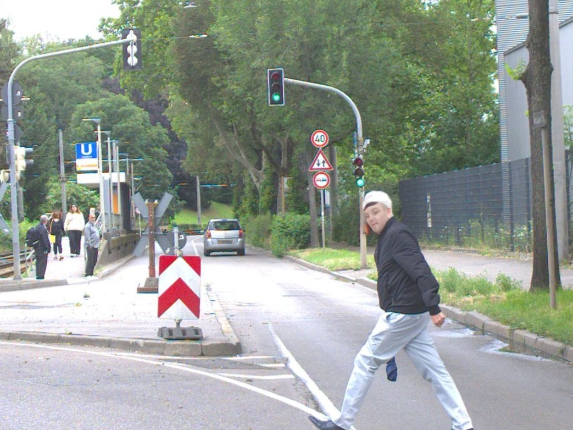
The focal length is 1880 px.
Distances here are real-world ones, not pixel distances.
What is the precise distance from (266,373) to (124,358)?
222 cm

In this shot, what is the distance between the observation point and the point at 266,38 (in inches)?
2606

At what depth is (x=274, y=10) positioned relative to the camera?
6761 cm

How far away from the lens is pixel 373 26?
67.3 meters

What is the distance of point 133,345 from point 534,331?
17.8ft

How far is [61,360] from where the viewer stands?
66.7 ft

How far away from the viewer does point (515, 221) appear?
5314 cm

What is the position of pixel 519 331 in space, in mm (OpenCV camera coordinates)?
(3085, 1529, 25114)

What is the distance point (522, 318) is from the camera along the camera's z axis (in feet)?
83.5

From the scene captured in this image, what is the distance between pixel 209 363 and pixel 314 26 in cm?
4663

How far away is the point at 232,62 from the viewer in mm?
75824

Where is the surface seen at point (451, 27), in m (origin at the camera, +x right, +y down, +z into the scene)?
(6.48, -7.32, 74.55)

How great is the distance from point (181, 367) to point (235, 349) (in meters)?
1.78

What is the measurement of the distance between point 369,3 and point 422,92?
441 inches

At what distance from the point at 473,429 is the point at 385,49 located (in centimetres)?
5502

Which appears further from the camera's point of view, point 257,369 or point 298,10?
point 298,10

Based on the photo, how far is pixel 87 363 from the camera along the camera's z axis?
19.7 m

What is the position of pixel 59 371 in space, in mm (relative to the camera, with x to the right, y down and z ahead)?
(-2295, 1570, 18905)

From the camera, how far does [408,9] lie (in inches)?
2906
